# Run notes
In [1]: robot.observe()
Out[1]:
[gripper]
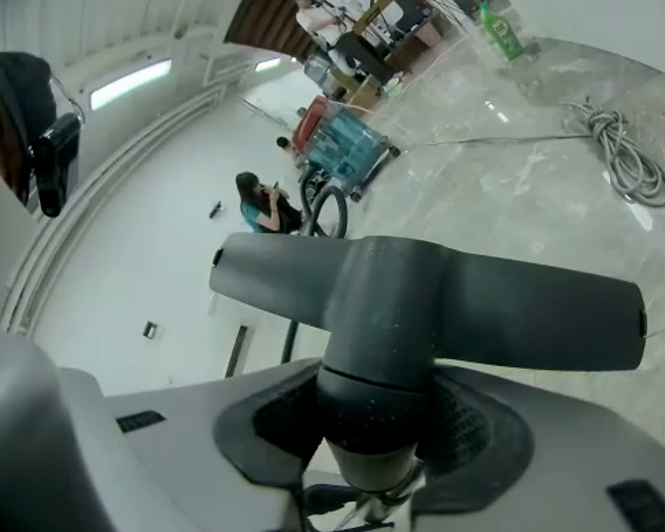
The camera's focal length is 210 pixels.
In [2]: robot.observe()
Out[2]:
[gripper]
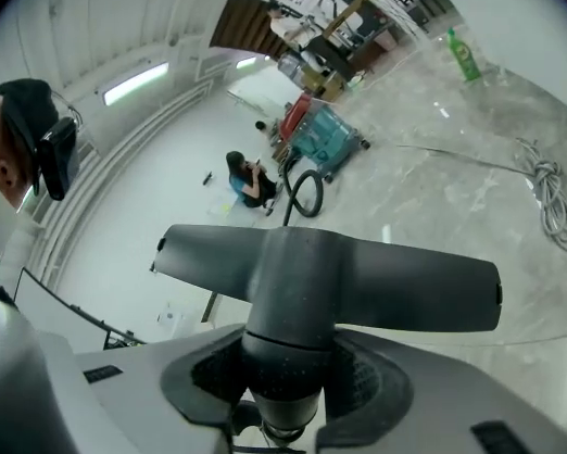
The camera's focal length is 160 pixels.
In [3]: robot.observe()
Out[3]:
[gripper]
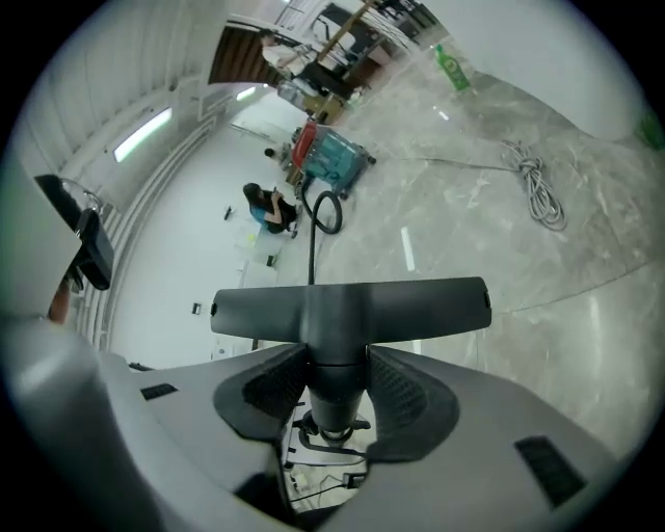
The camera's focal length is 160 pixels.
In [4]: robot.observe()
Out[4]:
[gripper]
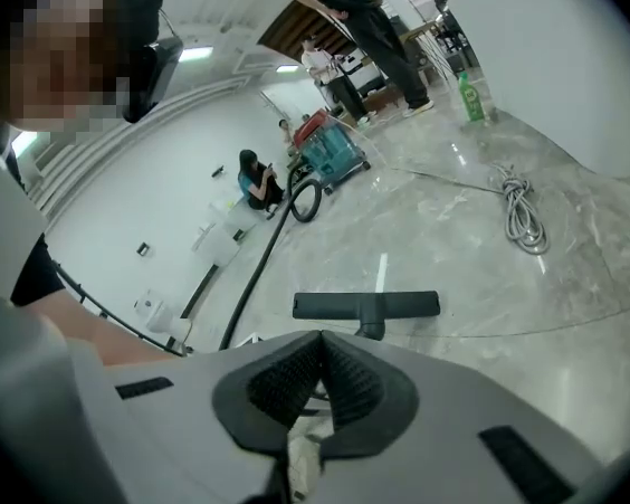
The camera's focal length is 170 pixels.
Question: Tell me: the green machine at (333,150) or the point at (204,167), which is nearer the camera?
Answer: The green machine at (333,150).

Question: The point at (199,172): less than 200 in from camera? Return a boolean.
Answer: True

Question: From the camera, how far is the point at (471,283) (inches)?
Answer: 10.0 in.

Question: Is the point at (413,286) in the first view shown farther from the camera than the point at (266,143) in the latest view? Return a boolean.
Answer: False

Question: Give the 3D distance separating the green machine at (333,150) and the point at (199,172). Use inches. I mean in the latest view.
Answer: 114.9 in.

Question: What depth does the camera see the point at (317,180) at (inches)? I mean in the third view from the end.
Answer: 33.9 in.

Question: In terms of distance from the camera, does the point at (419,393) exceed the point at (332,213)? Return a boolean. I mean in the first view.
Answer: False

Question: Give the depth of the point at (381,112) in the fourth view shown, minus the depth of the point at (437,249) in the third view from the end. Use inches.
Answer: 70.7 in.

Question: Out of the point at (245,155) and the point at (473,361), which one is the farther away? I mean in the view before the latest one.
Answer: The point at (245,155).

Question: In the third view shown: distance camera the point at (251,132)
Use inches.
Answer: 137.5 in.

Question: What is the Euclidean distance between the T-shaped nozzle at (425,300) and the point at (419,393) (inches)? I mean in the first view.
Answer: 1.5 in.

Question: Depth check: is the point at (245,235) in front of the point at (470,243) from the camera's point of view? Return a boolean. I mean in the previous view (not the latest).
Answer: False

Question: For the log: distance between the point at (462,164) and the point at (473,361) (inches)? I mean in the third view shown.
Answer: 23.7 in.

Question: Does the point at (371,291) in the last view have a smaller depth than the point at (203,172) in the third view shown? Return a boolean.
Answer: True

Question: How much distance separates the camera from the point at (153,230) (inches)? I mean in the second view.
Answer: 94.1 in.

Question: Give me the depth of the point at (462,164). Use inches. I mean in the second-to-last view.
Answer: 15.5 in.

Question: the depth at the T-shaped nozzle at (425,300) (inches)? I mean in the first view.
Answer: 3.0 in.

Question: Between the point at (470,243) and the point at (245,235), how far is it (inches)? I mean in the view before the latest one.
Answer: 113.2 in.

